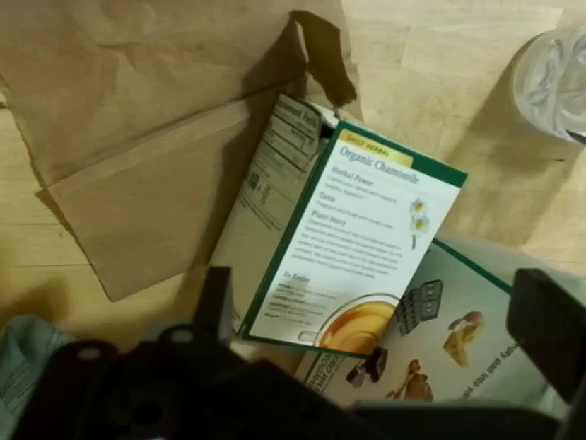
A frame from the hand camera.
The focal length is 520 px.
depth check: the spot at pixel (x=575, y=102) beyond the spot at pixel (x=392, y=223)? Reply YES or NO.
YES
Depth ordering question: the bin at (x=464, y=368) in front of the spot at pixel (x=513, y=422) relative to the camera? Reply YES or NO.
NO
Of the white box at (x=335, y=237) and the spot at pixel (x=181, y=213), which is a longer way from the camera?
the spot at pixel (x=181, y=213)
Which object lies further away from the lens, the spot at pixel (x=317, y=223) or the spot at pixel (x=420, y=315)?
the spot at pixel (x=420, y=315)
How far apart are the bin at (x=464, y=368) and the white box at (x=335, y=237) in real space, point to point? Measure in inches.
3.2 inches
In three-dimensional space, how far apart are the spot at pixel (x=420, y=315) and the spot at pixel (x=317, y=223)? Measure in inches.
3.3 inches
